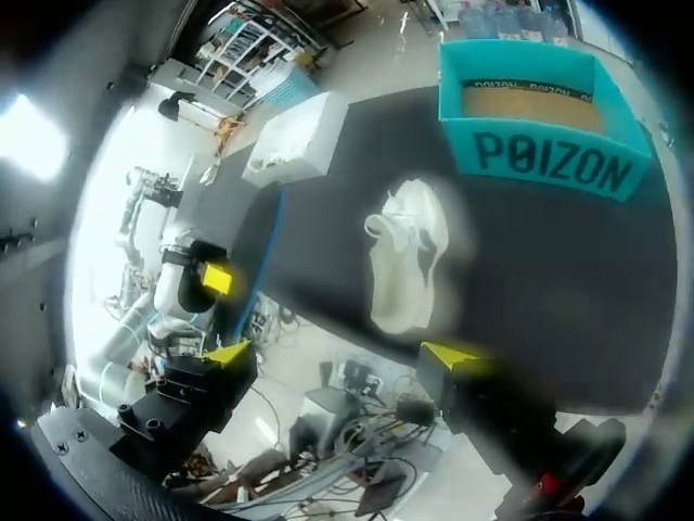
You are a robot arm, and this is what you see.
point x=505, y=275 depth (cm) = 31.3
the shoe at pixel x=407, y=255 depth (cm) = 32.8
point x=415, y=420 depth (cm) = 87.0
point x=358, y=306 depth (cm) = 48.1
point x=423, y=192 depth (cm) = 38.6
